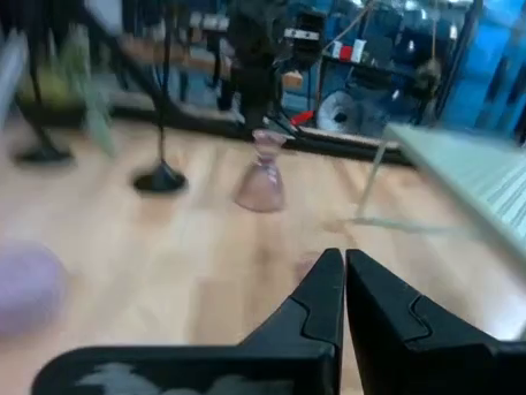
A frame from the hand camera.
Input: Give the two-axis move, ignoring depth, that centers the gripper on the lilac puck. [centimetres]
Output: left 21.1 centimetres; down 7.0 centimetres
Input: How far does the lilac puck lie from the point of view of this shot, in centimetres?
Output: 24.0 centimetres
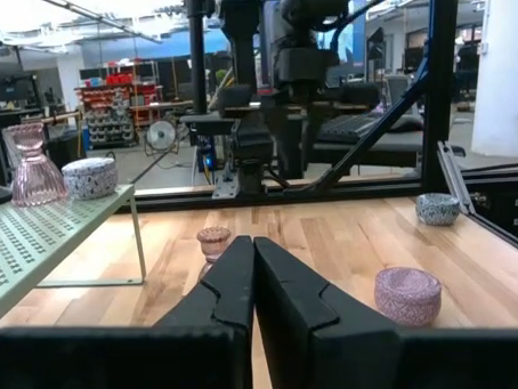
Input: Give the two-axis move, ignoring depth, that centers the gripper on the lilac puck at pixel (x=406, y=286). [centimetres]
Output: right 18.3 centimetres; down 17.1 centimetres
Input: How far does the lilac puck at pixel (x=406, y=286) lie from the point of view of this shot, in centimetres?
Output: 37.9 centimetres
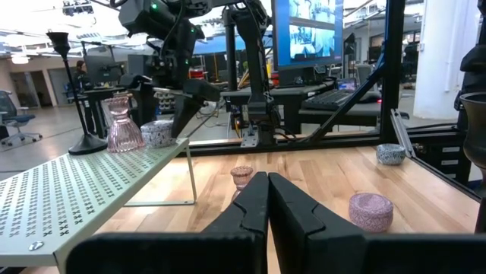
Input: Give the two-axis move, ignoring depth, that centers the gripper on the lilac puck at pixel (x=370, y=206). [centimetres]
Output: right 18.2 centimetres; down 17.1 centimetres
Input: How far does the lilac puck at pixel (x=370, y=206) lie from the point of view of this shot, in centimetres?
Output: 37.8 centimetres
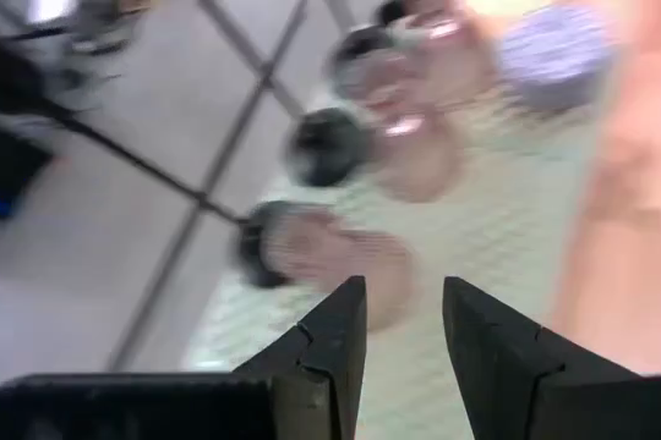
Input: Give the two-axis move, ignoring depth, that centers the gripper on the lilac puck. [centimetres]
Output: right 9.9 centimetres; up 7.2 centimetres
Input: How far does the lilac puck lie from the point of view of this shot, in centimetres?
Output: 23.3 centimetres
